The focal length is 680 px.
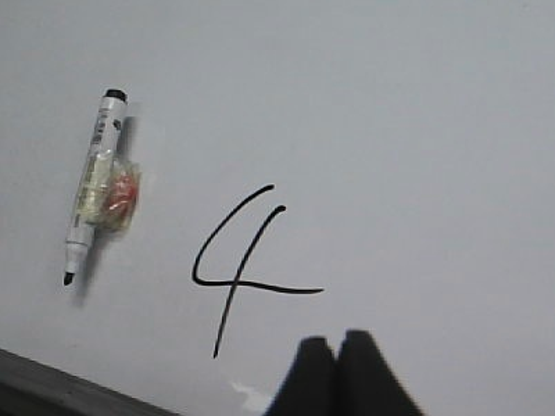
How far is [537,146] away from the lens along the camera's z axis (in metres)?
0.318

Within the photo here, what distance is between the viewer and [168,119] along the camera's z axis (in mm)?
461

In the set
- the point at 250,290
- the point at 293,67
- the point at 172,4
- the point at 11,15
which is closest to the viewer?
the point at 250,290

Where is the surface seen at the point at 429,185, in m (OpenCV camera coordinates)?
(0.077, -0.012, 0.341)

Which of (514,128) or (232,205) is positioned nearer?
(514,128)

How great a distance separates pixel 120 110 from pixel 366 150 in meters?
0.179

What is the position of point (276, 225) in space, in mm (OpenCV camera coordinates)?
(0, 10, 384)

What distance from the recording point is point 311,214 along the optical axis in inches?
14.71

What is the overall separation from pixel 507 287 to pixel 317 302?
0.099 m

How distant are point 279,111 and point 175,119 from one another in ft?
0.270

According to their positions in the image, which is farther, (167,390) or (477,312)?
(167,390)

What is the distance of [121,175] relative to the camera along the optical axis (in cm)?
44.9

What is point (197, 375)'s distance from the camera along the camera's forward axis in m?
0.378

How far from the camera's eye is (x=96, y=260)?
1.479ft

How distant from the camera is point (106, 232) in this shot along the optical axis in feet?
1.492

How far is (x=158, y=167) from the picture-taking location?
45.0cm

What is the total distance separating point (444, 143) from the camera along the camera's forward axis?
34.5 cm

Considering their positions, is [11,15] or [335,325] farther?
[11,15]

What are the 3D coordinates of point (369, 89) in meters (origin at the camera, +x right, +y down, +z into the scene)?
(0.052, -0.067, 0.382)

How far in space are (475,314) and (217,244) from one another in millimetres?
160

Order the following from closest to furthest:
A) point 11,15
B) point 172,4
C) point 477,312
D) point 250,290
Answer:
point 477,312, point 250,290, point 172,4, point 11,15

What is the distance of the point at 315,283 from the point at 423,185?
3.02 inches

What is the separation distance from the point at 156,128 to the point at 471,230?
0.235 metres
